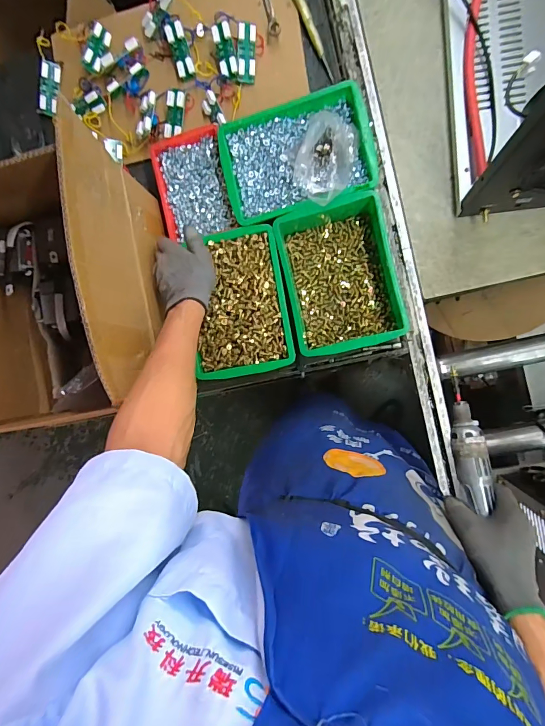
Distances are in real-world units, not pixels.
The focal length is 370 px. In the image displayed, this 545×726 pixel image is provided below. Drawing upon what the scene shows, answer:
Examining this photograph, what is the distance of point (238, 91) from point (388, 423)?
3.662ft

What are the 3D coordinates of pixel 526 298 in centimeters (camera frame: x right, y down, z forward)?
(55.5, -14.2, 81.7)

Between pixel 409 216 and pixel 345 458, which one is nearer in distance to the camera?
pixel 345 458

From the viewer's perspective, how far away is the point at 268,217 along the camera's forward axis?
64.1 centimetres

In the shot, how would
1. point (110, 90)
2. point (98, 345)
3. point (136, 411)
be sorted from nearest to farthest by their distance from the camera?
point (136, 411) → point (98, 345) → point (110, 90)

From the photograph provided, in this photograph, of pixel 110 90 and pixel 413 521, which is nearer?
pixel 413 521

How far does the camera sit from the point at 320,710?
17.0cm

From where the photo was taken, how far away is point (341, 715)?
6.65 inches

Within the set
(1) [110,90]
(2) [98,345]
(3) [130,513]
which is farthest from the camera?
(1) [110,90]

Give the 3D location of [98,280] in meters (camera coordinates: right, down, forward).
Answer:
(-0.216, -0.102, 0.463)

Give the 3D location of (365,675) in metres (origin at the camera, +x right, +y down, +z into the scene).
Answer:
(0.047, 0.160, 0.192)

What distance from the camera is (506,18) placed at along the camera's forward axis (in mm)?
637

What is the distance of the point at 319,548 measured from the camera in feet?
0.953

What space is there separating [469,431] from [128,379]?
1.426 ft

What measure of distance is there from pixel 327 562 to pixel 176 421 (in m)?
0.205

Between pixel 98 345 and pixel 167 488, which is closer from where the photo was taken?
pixel 167 488

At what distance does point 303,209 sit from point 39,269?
0.485 m

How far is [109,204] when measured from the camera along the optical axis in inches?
21.01

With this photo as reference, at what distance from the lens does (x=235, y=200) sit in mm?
644

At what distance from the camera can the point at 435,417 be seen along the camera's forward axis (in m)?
0.666

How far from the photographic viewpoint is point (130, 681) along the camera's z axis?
16.4 centimetres

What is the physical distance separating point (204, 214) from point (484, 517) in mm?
648

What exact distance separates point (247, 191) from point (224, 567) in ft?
1.980
